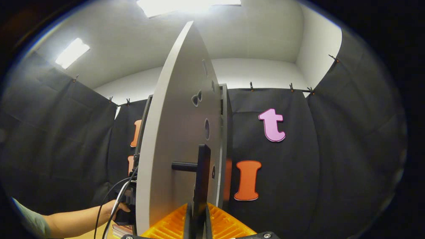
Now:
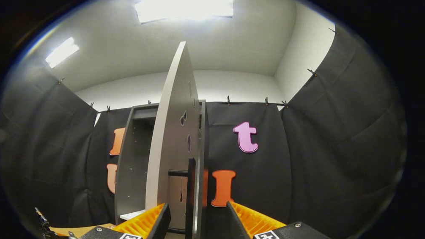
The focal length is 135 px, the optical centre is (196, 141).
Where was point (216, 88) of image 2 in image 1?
[238, 75]
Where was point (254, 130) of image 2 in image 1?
[280, 117]
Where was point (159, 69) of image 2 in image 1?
hidden
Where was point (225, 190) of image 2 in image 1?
[249, 183]
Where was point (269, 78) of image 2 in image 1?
[291, 64]
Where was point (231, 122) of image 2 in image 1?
[256, 109]
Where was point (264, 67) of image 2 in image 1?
[284, 53]
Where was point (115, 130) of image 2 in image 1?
[136, 122]
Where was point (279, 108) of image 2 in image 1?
[305, 94]
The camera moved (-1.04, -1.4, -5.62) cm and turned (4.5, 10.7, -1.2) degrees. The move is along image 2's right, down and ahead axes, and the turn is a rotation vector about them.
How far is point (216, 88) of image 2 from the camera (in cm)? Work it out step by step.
Match in image 1: (238, 75)
Lens distortion: too large to triangulate
Depth by eye ≈ 220.9 cm
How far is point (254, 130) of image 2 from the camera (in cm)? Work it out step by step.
Match in image 1: (280, 117)
Lens distortion: too large to triangulate
Depth by eye ≈ 100.6 cm
